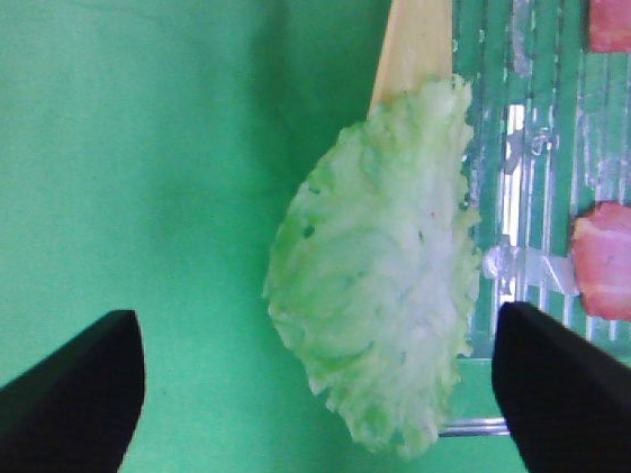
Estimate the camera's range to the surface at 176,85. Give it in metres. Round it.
roughly 0.21 meters
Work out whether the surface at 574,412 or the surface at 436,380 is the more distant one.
the surface at 436,380
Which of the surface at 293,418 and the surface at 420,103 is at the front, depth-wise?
the surface at 420,103
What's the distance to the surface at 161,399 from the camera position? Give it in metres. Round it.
roughly 0.23 meters
